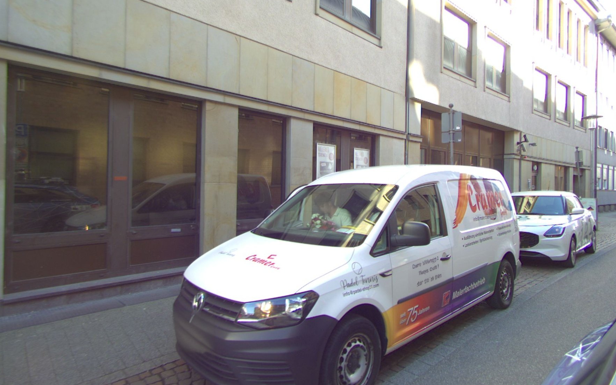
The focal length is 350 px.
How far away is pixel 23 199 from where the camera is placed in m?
3.96

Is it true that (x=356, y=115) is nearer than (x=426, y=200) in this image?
No

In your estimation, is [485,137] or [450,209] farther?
[485,137]

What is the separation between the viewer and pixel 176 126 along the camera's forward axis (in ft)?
17.3

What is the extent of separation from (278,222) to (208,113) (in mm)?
2478

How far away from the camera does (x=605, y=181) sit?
2369cm

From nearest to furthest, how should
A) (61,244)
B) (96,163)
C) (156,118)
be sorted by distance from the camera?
(61,244)
(96,163)
(156,118)

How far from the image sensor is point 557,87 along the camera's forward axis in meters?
17.9

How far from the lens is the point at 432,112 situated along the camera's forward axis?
37.6 feet

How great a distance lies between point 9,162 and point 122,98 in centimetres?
149

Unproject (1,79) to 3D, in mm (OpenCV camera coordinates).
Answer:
(-3362, -1191, 3677)

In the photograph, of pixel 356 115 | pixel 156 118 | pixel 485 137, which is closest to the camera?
pixel 156 118

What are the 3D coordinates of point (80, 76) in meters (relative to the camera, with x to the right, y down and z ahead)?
(-2.91, -1.43, 4.31)

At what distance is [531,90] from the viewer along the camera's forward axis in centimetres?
1578

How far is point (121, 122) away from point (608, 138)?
98.1ft

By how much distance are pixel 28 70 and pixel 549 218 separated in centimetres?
877

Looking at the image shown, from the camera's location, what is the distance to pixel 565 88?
62.3 feet

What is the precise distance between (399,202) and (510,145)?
14452 millimetres

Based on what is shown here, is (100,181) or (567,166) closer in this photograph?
(100,181)

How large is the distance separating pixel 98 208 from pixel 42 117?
4.62 ft

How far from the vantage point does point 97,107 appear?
4465mm

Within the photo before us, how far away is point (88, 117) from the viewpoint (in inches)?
174

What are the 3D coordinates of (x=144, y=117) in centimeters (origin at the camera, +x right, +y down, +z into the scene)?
(-235, -104, 489)
